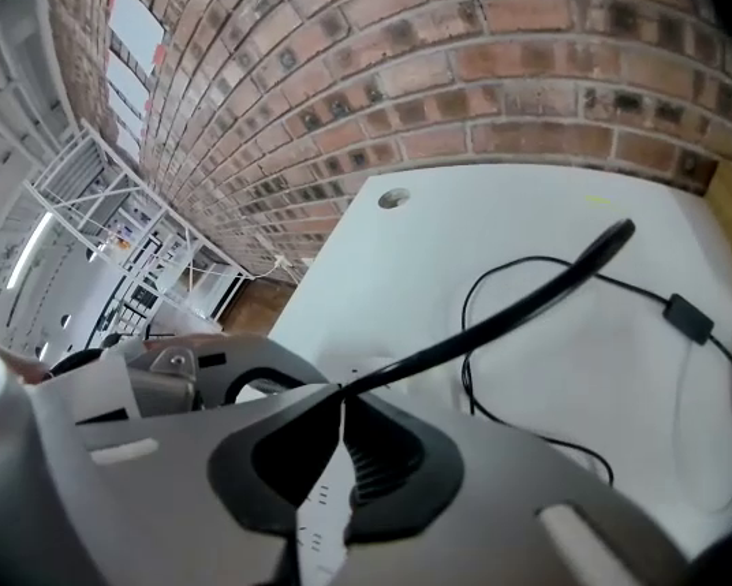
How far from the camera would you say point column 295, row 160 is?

44.7 cm

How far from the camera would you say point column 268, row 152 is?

44.7 cm

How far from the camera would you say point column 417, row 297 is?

22.5 cm

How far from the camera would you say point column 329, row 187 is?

49.7 cm

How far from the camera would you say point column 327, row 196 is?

52.9 cm

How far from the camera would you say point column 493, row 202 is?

24.9 cm

